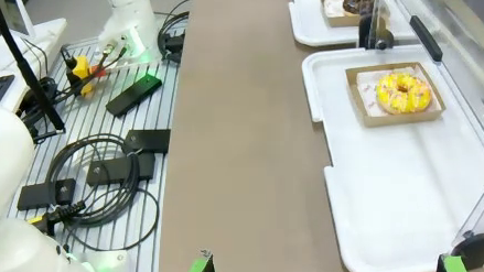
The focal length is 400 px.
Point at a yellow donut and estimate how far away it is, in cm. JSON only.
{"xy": [404, 94], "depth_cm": 65.0}
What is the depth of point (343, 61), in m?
0.737
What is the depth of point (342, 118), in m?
0.650
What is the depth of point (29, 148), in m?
0.385
